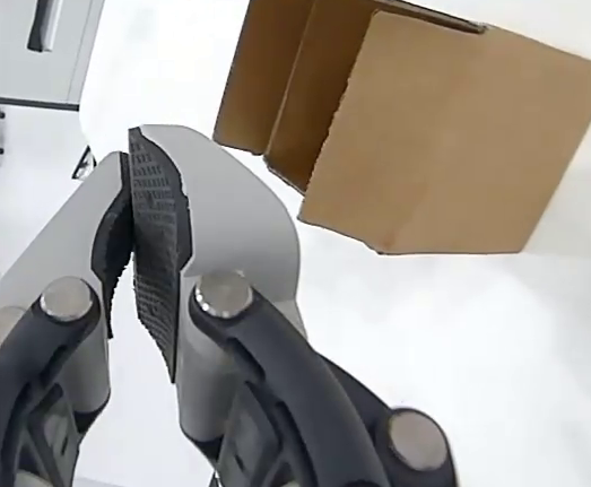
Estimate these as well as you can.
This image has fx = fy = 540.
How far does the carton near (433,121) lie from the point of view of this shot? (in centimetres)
The camera is 17.3 centimetres from the carton near (433,121).
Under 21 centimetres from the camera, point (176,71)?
no
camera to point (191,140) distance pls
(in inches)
It's about 4.2 inches away.
